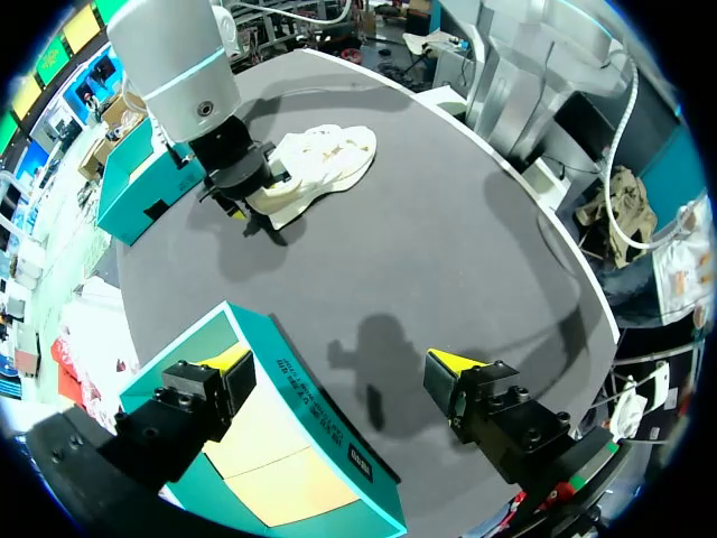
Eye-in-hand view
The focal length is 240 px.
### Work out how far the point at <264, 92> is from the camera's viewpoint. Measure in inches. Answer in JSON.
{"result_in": 23.9}

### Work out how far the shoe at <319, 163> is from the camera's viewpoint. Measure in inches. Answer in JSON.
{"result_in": 14.5}

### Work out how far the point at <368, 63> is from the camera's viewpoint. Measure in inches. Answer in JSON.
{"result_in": 80.8}

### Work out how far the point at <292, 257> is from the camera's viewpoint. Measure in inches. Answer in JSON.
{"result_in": 16.0}

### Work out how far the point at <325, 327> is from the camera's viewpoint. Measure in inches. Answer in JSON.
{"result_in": 14.4}

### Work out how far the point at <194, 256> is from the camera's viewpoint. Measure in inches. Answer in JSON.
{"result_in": 16.6}

